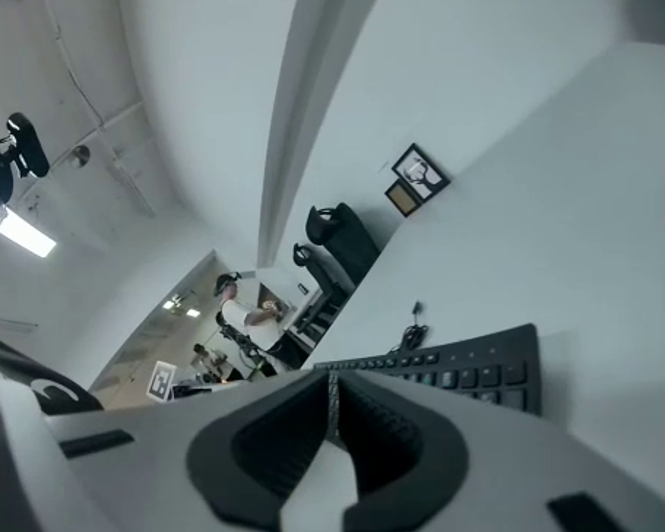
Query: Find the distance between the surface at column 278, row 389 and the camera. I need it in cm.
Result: 8.5cm
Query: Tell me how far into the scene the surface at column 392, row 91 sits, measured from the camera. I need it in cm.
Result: 61.1cm
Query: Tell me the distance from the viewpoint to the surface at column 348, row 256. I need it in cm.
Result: 125.7cm
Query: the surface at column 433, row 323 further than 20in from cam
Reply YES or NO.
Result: NO
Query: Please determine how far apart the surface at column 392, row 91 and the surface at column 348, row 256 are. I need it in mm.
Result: 845mm
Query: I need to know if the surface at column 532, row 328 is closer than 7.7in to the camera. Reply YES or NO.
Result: YES
